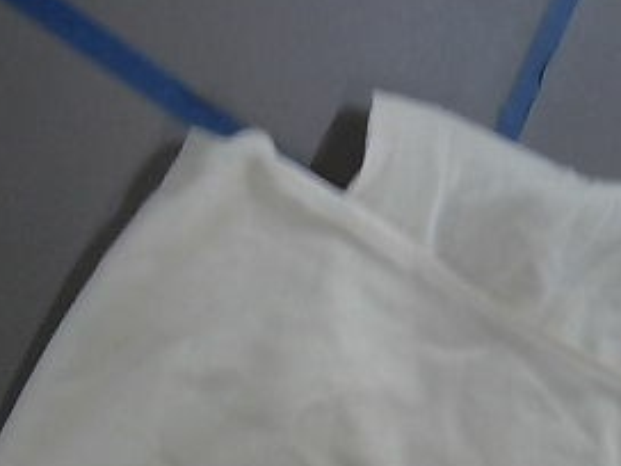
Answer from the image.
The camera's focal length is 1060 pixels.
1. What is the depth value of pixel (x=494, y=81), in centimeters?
35.8 centimeters.
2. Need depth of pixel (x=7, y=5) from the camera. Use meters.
0.297 meters.
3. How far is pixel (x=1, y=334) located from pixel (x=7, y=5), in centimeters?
8.7 centimeters.
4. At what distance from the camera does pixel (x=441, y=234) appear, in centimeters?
33.4 centimeters.
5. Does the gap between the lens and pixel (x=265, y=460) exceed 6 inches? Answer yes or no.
Yes.
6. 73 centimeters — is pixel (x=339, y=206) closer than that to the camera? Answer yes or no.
Yes.
